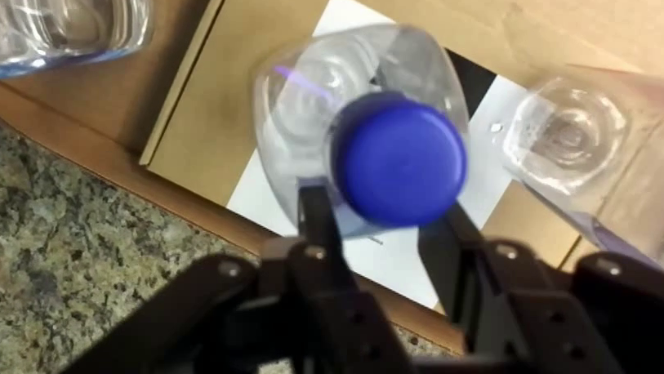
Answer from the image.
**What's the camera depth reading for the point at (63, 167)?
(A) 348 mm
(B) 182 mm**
A

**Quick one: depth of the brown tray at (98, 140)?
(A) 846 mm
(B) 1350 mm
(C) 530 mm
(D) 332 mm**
D

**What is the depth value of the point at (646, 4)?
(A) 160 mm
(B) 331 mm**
B

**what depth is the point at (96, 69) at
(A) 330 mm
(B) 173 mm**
A

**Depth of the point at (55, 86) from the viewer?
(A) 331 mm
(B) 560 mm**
A

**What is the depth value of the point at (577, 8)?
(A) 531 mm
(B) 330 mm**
B

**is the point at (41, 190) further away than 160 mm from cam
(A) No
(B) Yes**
B

